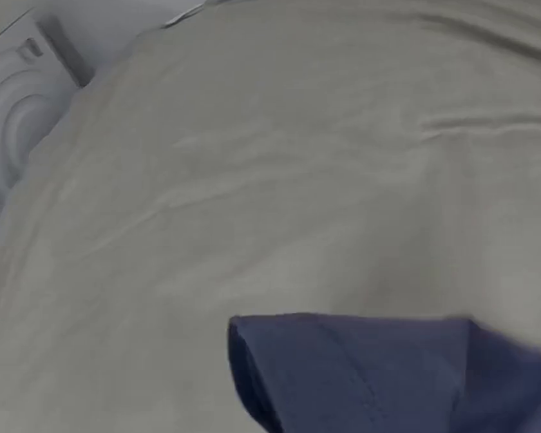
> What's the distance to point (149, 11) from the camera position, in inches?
Close to 41.7in.
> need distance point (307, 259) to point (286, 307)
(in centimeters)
I get 3.6cm.
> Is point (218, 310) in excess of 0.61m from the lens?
nope
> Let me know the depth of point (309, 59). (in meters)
Roughly 0.421m.
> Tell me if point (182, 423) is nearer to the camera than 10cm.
nope
